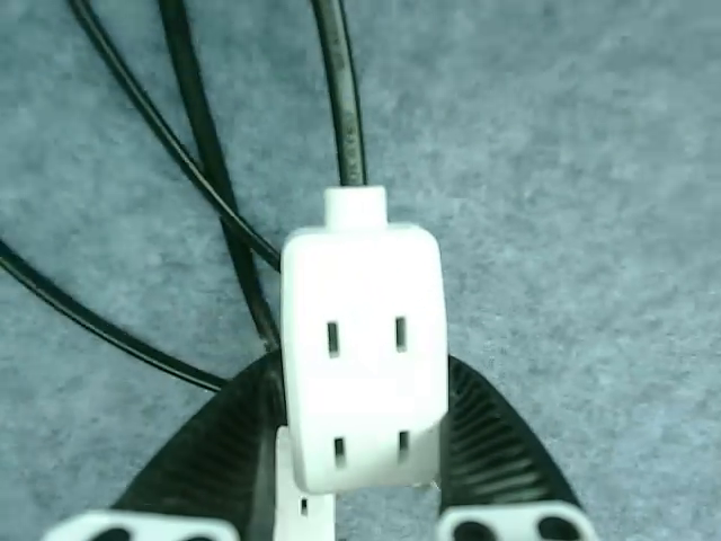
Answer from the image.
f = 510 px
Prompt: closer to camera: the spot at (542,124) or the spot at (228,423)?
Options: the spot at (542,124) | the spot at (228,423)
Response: the spot at (228,423)

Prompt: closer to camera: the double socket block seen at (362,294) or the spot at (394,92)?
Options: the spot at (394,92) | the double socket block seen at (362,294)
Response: the double socket block seen at (362,294)

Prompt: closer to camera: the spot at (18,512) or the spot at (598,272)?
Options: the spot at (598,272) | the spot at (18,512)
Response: the spot at (598,272)

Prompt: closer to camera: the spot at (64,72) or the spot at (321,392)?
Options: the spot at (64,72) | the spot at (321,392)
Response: the spot at (321,392)

